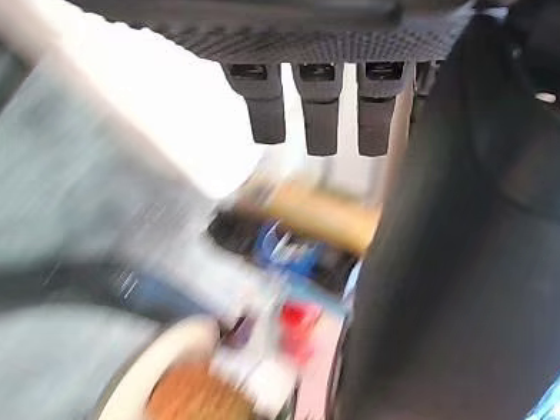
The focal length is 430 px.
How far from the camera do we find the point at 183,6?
0.198ft

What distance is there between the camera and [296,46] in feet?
0.270

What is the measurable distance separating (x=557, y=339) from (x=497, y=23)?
4.7cm

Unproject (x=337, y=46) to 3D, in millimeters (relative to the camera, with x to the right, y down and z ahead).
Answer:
(10, -30, 75)

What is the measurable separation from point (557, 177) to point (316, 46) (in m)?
0.049

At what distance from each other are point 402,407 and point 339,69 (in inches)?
3.72

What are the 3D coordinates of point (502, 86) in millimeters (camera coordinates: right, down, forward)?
(28, -15, 50)

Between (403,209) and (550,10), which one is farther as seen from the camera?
(403,209)

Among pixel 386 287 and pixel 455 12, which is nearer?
pixel 455 12

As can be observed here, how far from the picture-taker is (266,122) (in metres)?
0.162

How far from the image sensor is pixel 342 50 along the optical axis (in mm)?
78

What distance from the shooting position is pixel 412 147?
0.222ft

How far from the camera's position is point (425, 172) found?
0.064 metres

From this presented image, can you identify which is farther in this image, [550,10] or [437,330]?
[437,330]

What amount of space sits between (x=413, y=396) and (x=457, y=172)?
0.046 metres

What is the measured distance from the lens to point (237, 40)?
8.0 centimetres

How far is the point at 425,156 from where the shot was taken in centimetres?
6.4

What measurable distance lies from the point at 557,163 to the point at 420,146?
2.1cm

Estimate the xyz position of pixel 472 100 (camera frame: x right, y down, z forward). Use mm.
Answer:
(25, -14, 54)

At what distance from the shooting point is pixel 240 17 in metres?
0.062
